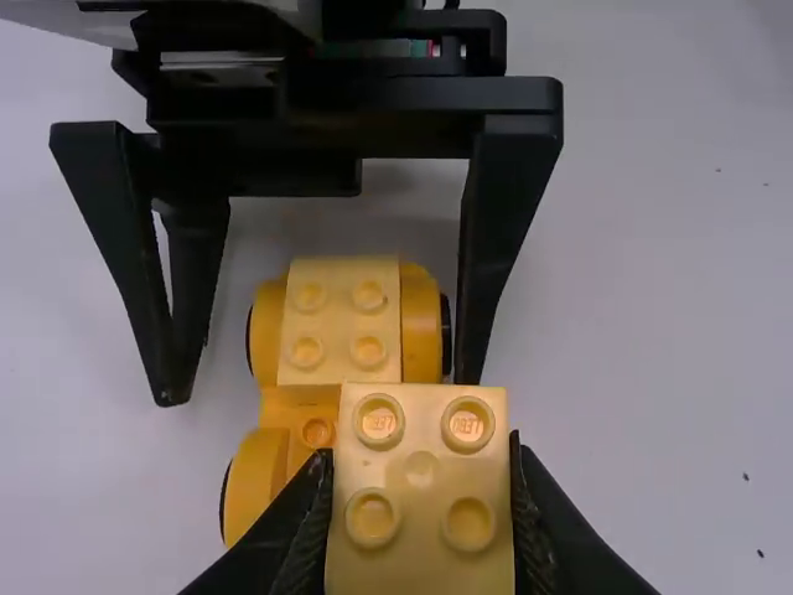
the pale yellow block seen at 340,331 distance from lens (millimetres)	127
the pale yellow block seen at 340,331 to the studded yellow block seen at 423,520 straight line (millimetres)	57
required jaw opening for the pale yellow block seen at 340,331 (millimetres)	31
